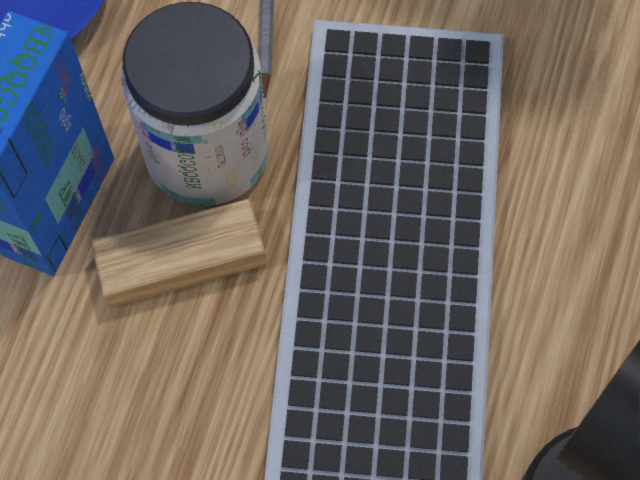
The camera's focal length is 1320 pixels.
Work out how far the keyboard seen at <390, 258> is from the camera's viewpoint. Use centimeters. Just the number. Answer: 84.0
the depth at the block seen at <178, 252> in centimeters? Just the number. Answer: 83.0
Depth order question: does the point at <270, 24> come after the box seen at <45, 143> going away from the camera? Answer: Yep.
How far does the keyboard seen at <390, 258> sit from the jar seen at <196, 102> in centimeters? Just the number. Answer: 17.1
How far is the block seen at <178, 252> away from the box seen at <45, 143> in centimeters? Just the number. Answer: 12.0
